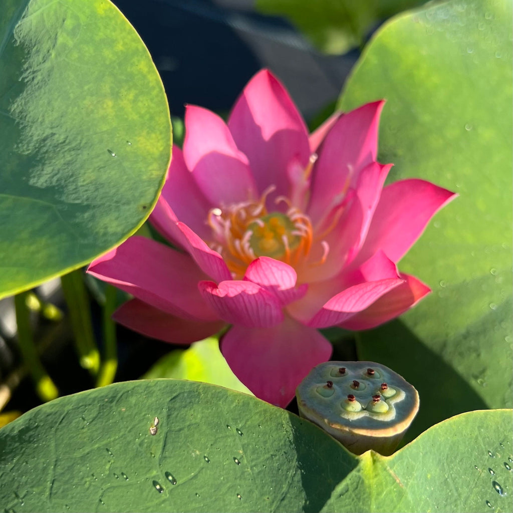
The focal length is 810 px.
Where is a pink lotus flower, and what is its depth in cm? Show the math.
Location: (273, 239)
Opposite edges: (124, 323), (391, 165)
Span in the image = sqrt((391 - 124)**2 + (323 - 165)**2) = 310 px
Actual span ~ 12.0 cm
Distance from the camera = focal length * actual span / span in the image = 810 * 12.0 / 310 = 31.4 cm
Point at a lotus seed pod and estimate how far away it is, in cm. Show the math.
Location: (358, 404)
Opposite edges: (298, 386), (412, 420)
Span in the image = sqrt((412 - 298)**2 + (420 - 386)**2) = 119 px
Actual span ~ 3.5 cm
Distance from the camera = focal length * actual span / span in the image = 810 * 3.5 / 119 = 23.8 cm
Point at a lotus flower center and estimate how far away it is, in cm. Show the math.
Location: (259, 233)
Opposite edges: (212, 233), (312, 233)
Span in the image = 312 - 212 = 100 px
Actual span ~ 4.2 cm
Distance from the camera = focal length * actual span / span in the image = 810 * 4.2 / 100 = 34.0 cm
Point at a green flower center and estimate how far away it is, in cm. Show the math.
Location: (273, 236)
Opposite edges: (249, 237), (300, 234)
Span in the image = sqrt((300 - 249)**2 + (237 - 234)**2) = 51 px
Actual span ~ 2.1 cm
Distance from the camera = focal length * actual span / span in the image = 810 * 2.1 / 51 = 33.4 cm
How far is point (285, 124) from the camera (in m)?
0.334
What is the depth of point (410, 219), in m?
0.298
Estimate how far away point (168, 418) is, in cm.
24.4
